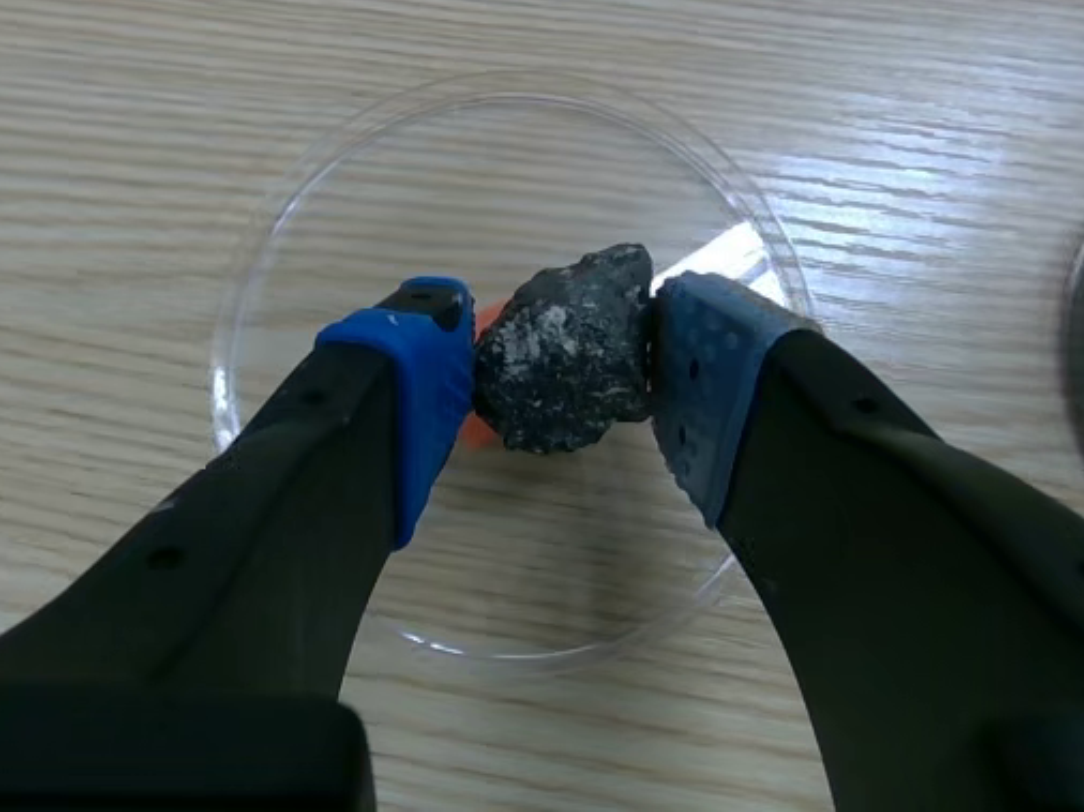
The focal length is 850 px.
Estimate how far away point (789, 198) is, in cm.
14.5
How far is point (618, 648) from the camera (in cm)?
12.8
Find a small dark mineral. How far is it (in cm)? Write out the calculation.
Location: (562, 352)
Edge pixels: (564, 268), (564, 450)
Size in the image = 450 - 268 = 182 px
True size: about 3.0 cm
Depth = focal length * true size / size in the image = 850 * 3.0 / 182 = 14.0 cm
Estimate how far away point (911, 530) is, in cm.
8.4
